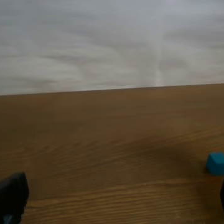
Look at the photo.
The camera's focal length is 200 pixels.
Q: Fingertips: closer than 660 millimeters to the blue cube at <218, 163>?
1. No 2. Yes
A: 2. Yes
